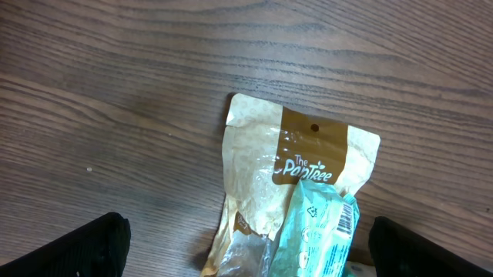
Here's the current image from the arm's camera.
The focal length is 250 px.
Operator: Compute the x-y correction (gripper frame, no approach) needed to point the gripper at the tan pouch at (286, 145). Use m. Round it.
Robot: right: 0.03 meters; down: 0.02 meters
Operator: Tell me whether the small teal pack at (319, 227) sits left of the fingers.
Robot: no
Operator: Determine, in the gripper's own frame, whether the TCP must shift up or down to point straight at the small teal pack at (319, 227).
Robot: down
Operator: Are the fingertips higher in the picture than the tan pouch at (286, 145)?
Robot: no
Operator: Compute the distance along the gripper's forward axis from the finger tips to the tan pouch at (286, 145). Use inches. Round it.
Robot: about 4 inches
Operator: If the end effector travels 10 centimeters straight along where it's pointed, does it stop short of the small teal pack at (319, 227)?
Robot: no
